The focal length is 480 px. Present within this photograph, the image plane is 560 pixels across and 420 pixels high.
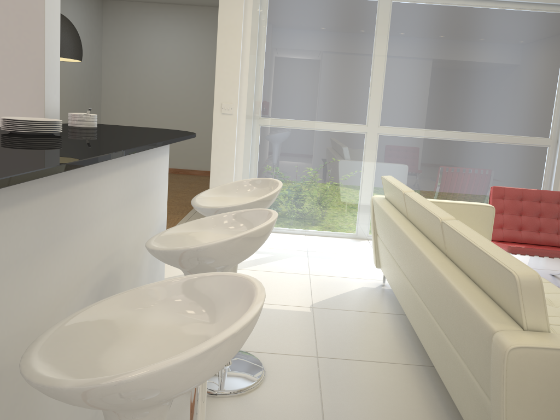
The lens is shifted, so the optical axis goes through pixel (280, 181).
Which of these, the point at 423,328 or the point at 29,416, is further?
the point at 423,328

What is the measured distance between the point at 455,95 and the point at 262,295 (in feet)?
15.8

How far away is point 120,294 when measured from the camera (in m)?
1.11

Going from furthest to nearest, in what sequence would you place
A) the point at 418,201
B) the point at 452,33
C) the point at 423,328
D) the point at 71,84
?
the point at 71,84 → the point at 452,33 → the point at 418,201 → the point at 423,328

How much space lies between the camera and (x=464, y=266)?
2.03 metres

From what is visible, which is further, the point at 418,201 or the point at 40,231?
the point at 418,201

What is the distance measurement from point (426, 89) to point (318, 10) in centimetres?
144

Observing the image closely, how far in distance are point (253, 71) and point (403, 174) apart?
1985mm

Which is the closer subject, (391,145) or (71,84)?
(391,145)

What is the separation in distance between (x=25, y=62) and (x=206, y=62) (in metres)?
7.01

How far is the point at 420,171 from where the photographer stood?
210 inches

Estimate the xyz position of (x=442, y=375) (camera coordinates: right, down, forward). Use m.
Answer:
(0.76, 0.91, 2.27)

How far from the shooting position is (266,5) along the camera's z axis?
5.11 meters

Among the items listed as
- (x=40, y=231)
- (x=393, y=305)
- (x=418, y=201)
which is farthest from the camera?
(x=393, y=305)

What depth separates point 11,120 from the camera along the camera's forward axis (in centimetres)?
178

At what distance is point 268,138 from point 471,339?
3.81 metres

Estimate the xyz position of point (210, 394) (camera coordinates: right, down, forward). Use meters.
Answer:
(-0.33, 1.01, 2.30)

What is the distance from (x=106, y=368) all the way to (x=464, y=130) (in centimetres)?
504

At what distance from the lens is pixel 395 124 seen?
526 centimetres

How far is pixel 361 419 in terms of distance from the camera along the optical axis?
2.21 meters

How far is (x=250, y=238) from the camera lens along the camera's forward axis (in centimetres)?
149

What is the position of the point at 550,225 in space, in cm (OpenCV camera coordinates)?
(245, 39, 438)

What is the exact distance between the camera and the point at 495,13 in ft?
16.6
